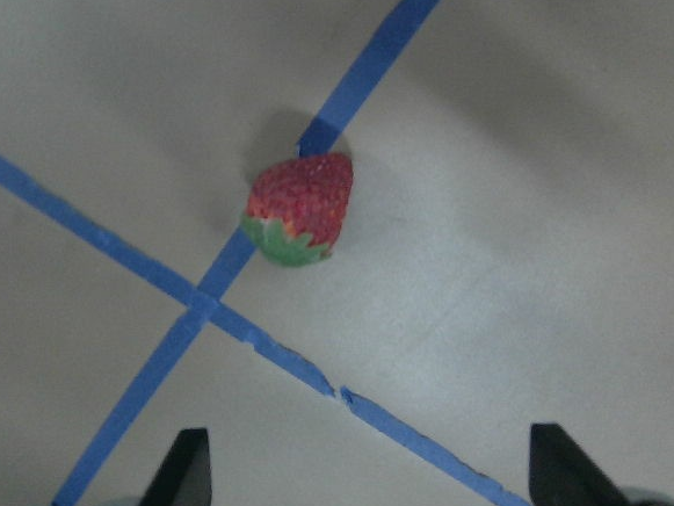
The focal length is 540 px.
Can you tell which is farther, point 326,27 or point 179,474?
point 326,27

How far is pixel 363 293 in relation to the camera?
198 millimetres

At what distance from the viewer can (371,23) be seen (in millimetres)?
162

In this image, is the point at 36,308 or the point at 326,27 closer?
the point at 326,27

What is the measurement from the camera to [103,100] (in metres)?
0.175

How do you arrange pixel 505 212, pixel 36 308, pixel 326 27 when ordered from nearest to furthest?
1. pixel 326 27
2. pixel 505 212
3. pixel 36 308

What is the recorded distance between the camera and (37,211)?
19.2 cm

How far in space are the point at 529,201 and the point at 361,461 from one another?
0.420 ft

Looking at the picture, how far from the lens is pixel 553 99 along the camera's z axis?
16.7 centimetres

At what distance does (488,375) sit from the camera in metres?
0.209

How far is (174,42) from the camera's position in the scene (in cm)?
16.7

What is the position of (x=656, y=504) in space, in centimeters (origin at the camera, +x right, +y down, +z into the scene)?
(13.4, 10.5, 22.9)

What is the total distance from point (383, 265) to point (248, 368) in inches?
2.74

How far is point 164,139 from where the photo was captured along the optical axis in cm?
17.9

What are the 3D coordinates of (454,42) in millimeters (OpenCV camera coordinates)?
(35, -64, 162)

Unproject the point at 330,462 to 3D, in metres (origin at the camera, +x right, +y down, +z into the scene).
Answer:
(-0.003, 0.089, 0.231)

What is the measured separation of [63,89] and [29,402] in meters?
0.136

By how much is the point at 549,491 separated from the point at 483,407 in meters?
0.080

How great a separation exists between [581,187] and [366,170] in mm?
71

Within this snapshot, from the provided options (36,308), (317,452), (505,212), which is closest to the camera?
(505,212)

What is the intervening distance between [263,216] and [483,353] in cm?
10.2

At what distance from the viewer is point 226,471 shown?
0.237m

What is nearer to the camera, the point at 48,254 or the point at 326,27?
the point at 326,27
